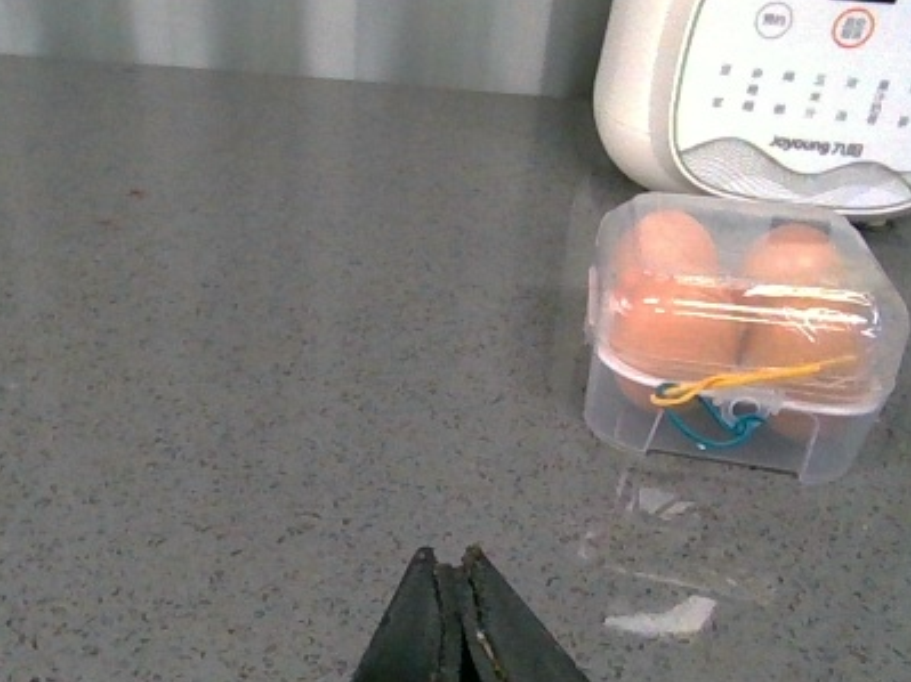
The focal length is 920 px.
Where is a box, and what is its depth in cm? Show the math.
Pixel: (752, 313)
Edge pixels: (591, 305), (901, 362)
Span in the image = sqrt((901 - 591)**2 + (362 - 305)**2) = 315 px
Physical span ~ 10.4 cm
Distance = focal length * physical span / span in the image = 920 * 10.4 / 315 = 30.4 cm
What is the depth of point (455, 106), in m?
0.707
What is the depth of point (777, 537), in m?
0.292
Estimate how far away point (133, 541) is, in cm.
27.6
